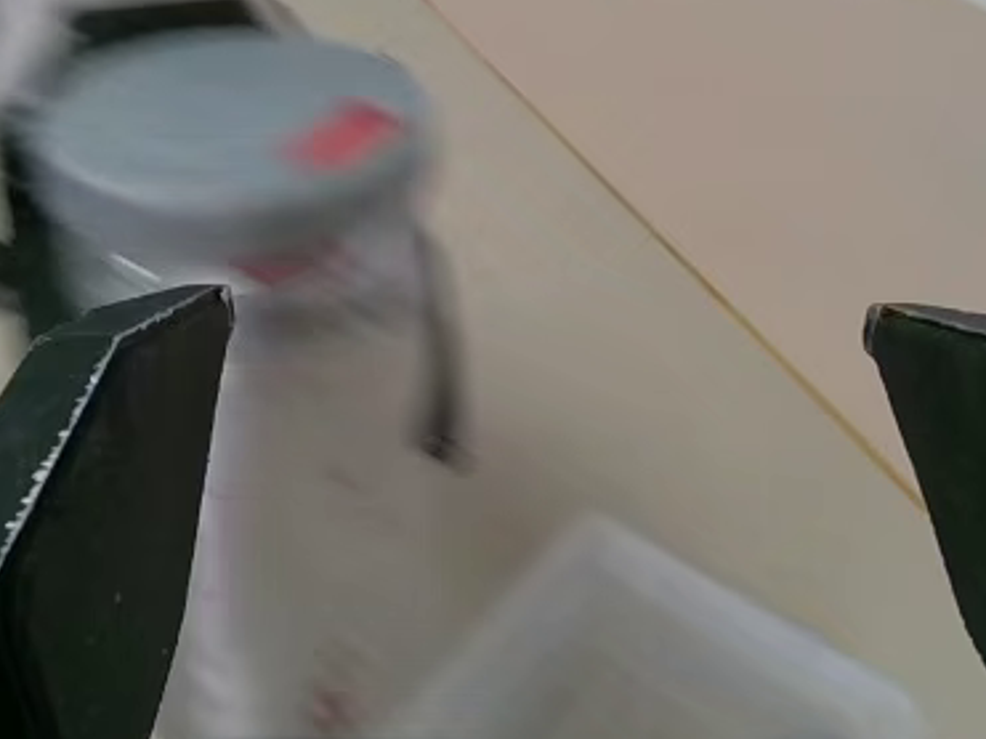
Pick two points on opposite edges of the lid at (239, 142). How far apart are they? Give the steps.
Real size ≈ 5.2 cm
Opposite edges: (32, 161), (426, 126)
Size in pixels = √((426 − 32)² + (161 − 126)²) = 396 px
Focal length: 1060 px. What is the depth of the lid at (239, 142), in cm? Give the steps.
Depth = focal length × real size ÷ size in pixels = 1060 × 5.2 ÷ 396 = 13.9 cm
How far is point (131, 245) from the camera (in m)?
0.129
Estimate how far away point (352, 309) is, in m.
0.139
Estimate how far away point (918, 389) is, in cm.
9.4
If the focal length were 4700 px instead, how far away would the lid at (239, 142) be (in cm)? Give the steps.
Depth = focal length × real size ÷ size in pixels = 4700 × 5.2 ÷ 396 = 61.7 cm
